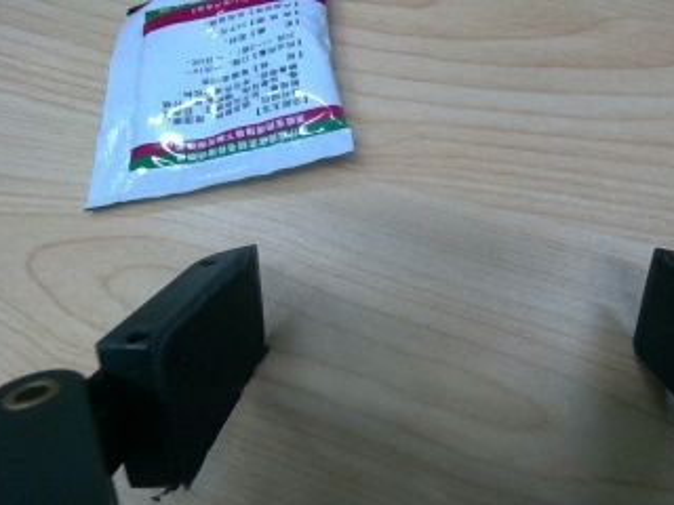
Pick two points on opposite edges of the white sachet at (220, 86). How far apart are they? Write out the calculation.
Actual span ~ 6.7 cm
Endpoints: (103, 108), (331, 66)
Span in pixels = sqrt((331 - 103)**2 + (108 - 66)**2) = 232 px
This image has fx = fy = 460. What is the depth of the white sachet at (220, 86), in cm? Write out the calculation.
Distance = focal length * actual span / span in pixels = 460 * 6.7 / 232 = 13.3 cm
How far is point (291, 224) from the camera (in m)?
0.12
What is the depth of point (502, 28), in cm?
15.0
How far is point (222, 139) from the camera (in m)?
0.12
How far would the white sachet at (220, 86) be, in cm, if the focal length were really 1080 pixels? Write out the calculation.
Distance = focal length * actual span / span in pixels = 1080 * 6.7 / 232 = 31.2 cm
